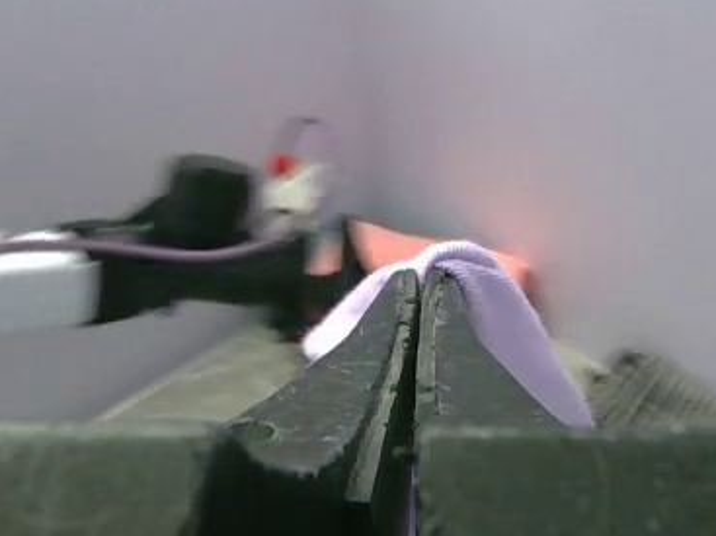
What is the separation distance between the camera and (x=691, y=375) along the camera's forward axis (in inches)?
31.39

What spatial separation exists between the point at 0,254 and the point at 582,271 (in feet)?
1.977

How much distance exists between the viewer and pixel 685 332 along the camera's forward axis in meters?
0.792

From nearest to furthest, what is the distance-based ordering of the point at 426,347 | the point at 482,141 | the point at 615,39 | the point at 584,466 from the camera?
the point at 584,466 → the point at 426,347 → the point at 615,39 → the point at 482,141

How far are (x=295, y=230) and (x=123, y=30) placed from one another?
0.337 m

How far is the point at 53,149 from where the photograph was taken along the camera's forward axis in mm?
836

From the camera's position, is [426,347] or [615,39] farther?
[615,39]

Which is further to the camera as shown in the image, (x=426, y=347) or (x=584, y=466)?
(x=426, y=347)

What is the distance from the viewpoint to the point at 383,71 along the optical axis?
1009mm

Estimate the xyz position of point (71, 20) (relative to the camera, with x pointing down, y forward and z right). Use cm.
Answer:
(-25.0, 78.5, -28.6)

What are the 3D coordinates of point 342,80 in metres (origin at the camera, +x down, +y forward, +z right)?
(-0.256, 1.040, -0.020)

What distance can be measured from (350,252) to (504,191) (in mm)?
325

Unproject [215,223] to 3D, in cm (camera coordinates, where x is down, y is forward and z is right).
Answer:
(-3.6, 61.7, -11.0)

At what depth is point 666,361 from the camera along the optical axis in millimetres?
809

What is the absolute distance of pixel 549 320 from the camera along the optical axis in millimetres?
970

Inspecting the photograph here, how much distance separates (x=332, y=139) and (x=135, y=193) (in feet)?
0.931

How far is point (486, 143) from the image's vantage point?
907 mm

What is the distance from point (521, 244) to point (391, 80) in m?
0.278

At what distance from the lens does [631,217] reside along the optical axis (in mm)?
778

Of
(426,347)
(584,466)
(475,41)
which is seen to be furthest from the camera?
(475,41)

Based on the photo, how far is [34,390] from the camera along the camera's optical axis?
3.085 feet

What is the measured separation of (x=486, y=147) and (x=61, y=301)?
53.1 cm
